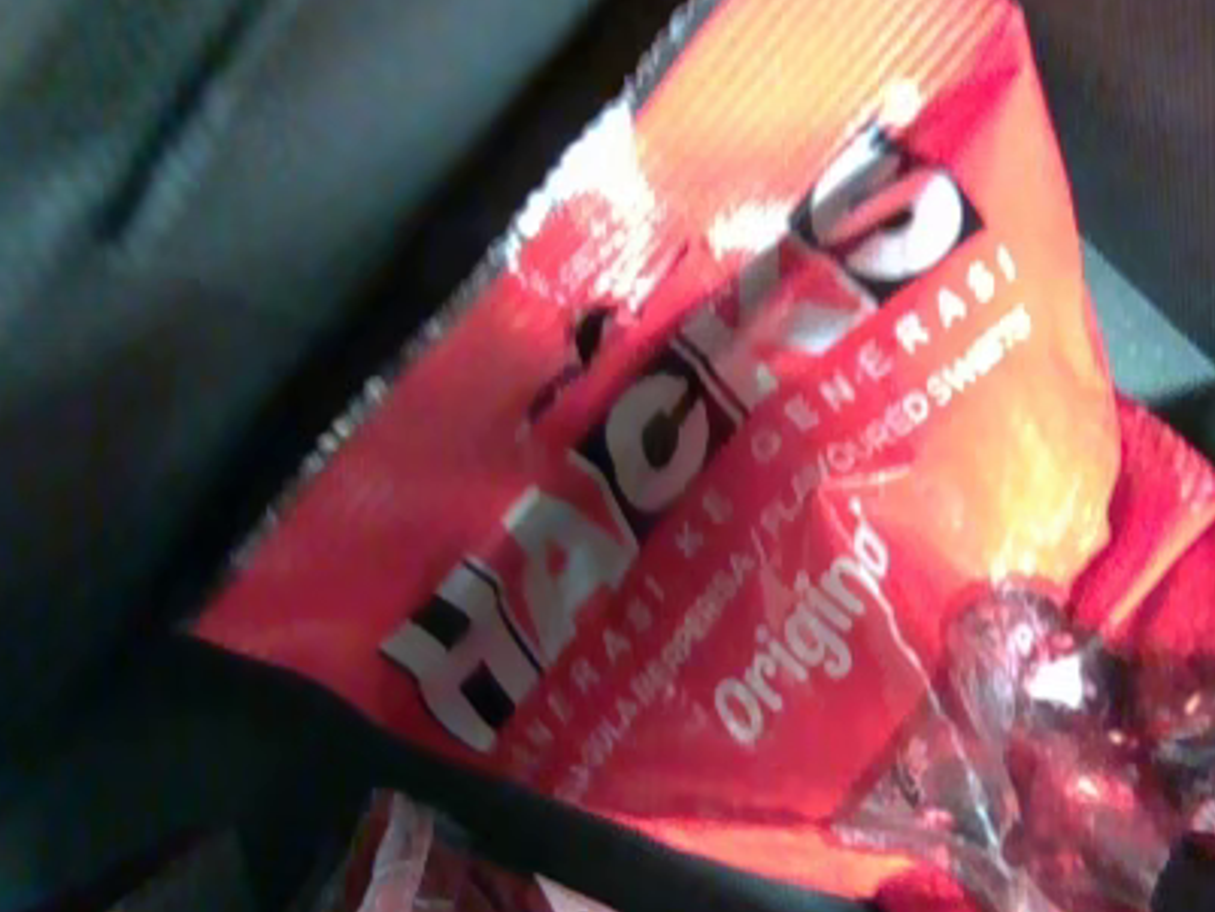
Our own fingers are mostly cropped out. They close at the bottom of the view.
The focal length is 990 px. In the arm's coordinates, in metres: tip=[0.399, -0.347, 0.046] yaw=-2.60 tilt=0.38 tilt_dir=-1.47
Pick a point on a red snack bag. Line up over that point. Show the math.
Red snack bag: at (613, 565)
Going straight down, the gripper lands at: (662, 829)
Offset right in the picture ≈ -0.005 m
Offset up in the picture ≈ 0.028 m
Picture right, in the arm's axes = (cos(yaw), sin(yaw)) = (cos(-2.60), sin(-2.60)) = (-0.857, -0.516)
Picture up, in the arm's axes = (-sin(yaw), cos(yaw)) = (0.516, -0.857)
Move = offset right × picture right + offset up × picture up = -0.005 × (-0.857, -0.516) + 0.028 × (0.516, -0.857) = (0.019, -0.021) m
Target = tip + move = (0.399, -0.347) + (0.019, -0.021) = (0.418, -0.368) m
Length of the move = √(0.019² + (-0.021)²) = 0.028 m
Lined up before moving (within 0.02 m)? 0.028 ≥ 0.02, so no
